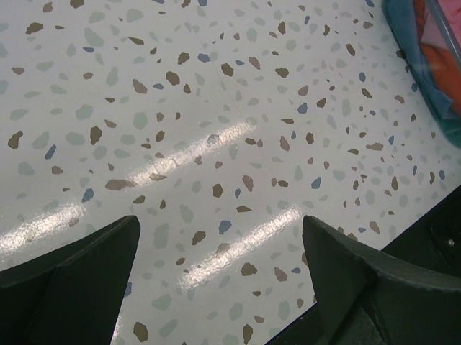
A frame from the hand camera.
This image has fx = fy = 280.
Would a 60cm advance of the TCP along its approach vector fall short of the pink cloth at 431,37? no
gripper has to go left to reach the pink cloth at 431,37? no
